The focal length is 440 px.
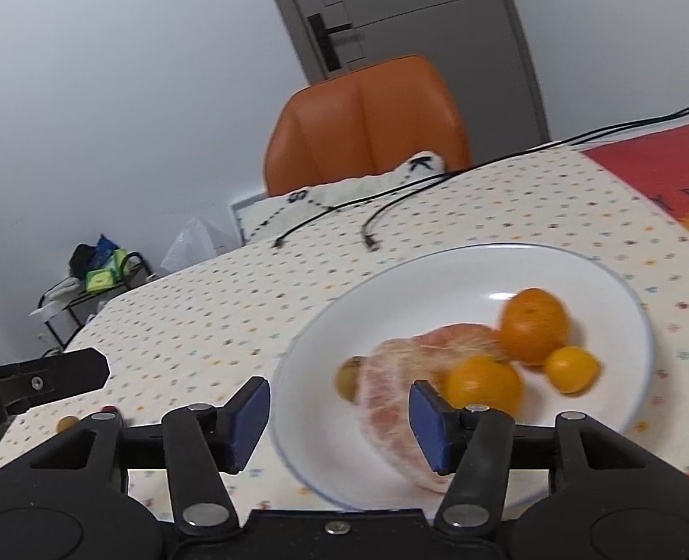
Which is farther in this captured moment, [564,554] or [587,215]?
[587,215]

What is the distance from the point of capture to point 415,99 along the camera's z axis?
846 mm

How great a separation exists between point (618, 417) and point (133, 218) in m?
2.066

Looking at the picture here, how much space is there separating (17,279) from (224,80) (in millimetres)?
1635

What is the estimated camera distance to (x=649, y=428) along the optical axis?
17.2 centimetres

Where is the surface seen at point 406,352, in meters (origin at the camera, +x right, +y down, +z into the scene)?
(0.031, 0.037, 0.221)

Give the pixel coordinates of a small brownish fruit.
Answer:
(350, 376)

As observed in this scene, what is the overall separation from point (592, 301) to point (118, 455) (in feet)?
0.799

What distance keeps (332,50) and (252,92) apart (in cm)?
35.9

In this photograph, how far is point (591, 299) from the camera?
0.229 metres

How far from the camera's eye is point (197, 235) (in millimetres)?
1671

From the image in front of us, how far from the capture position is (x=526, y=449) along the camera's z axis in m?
0.087

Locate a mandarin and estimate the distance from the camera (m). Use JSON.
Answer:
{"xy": [483, 384], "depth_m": 0.196}

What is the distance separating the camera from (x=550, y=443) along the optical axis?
86 millimetres

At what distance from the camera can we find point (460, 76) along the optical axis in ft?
5.218

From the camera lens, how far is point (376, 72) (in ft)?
2.998

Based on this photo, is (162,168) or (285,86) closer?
(285,86)

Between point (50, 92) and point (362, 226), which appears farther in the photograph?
point (50, 92)

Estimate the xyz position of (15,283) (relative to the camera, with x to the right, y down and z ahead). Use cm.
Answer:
(-187.3, 1.6, 202.7)

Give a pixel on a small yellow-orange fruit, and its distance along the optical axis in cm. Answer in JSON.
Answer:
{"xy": [571, 369], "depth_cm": 19.8}

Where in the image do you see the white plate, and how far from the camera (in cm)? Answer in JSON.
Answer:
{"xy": [616, 281], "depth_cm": 21.6}
